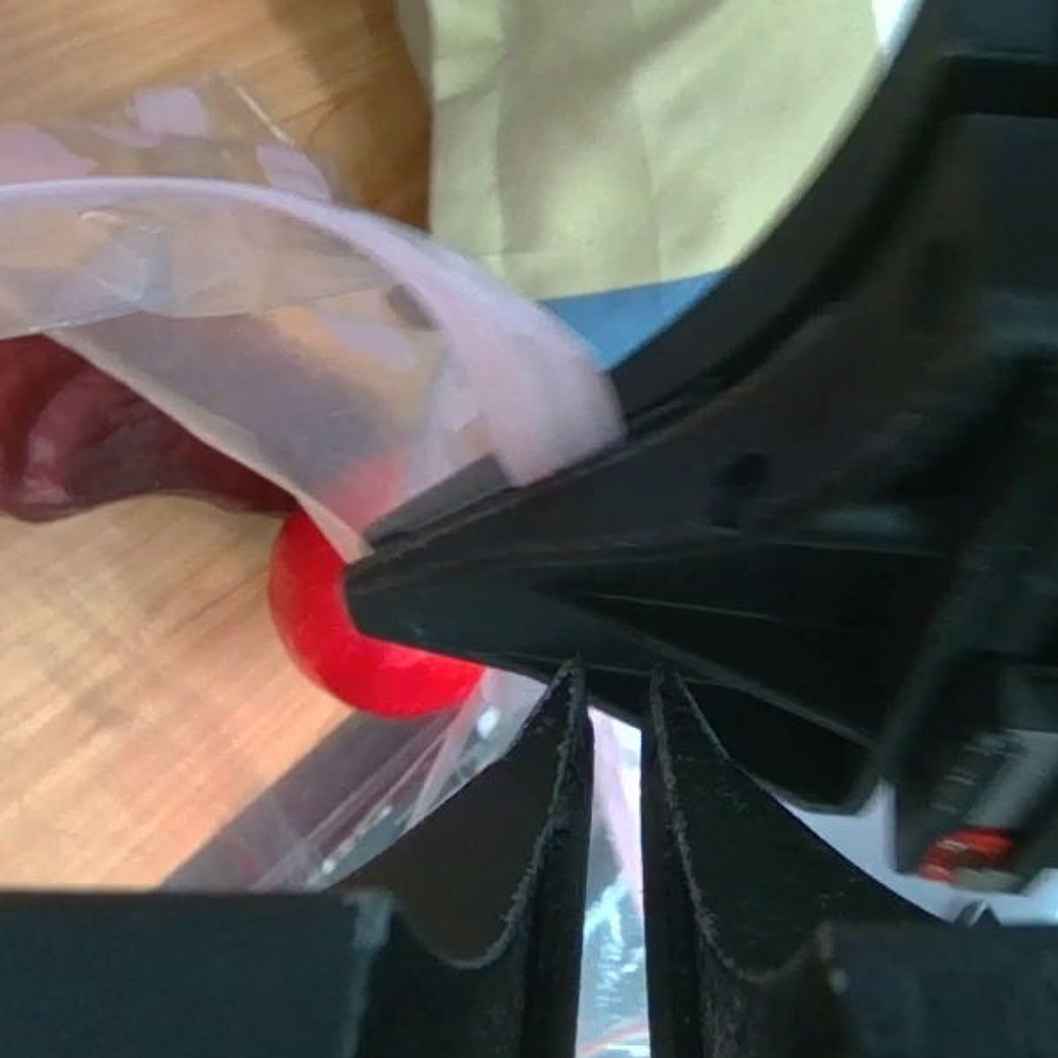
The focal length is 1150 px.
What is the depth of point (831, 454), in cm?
10.4
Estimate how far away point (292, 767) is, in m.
0.41
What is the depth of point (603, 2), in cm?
33.5
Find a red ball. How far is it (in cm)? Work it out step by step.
Position in the image: (400, 682)
Endpoints: (270, 563), (439, 710)
Size in pixels = √((439 − 270)² + (710 − 563)²) = 224 px
Real size ≈ 6.9 cm
Distance = focal length × real size ÷ size in pixels = 1150 × 6.9 ÷ 224 = 35.4 cm
